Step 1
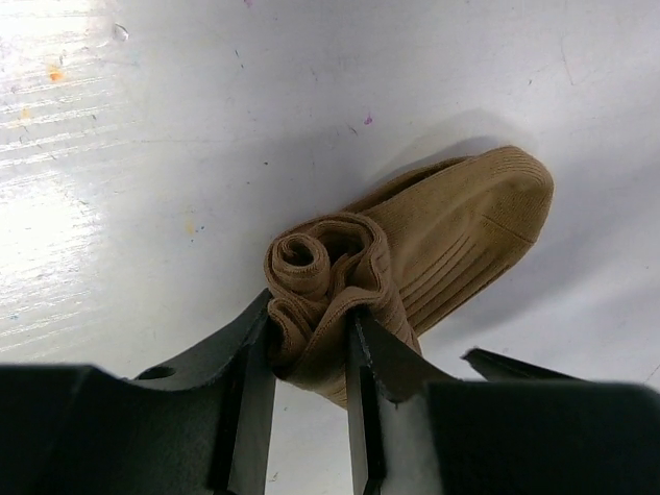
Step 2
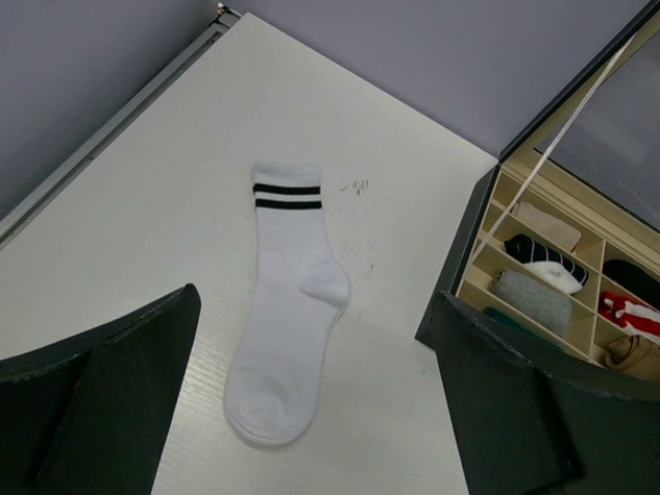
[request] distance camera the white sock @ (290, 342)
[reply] I'd estimate 37.5 cm.
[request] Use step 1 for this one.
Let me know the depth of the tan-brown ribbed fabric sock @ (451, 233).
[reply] It's about 17.0 cm away.
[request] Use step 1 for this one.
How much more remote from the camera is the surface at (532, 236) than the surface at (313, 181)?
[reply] The surface at (532, 236) is farther by 2.3 cm.
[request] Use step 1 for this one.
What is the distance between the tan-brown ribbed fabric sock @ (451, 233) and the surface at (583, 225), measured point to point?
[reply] I get 9.4 cm.
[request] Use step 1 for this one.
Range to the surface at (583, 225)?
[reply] It's 21.4 cm away.
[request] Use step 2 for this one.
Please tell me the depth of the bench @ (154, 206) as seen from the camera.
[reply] Depth: 39.7 cm.
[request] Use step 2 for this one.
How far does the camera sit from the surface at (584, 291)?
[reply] Looks like 47.3 cm.
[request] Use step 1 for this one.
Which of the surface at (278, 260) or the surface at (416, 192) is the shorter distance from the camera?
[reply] The surface at (278, 260) is closer.
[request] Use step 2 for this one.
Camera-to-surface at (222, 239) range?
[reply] 40.4 cm or so.
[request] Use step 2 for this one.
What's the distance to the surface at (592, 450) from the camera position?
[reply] 5.8 cm.
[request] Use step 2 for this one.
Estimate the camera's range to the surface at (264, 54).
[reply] About 52.7 cm.
